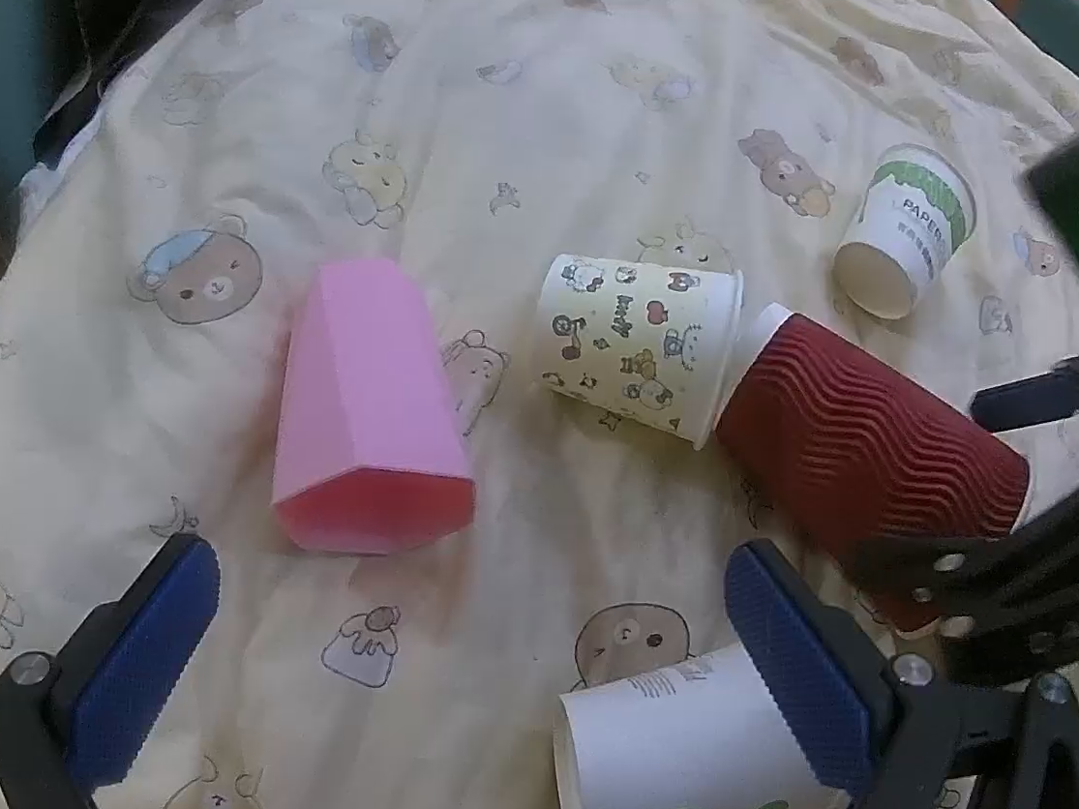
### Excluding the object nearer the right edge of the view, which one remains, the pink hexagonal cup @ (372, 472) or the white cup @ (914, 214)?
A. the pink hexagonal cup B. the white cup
A

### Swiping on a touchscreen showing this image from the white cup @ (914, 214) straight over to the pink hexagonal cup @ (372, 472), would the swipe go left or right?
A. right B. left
B

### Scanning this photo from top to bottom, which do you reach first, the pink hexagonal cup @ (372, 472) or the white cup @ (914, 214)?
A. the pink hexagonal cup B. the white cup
B

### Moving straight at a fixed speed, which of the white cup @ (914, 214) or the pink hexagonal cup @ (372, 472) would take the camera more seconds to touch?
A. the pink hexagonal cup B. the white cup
B

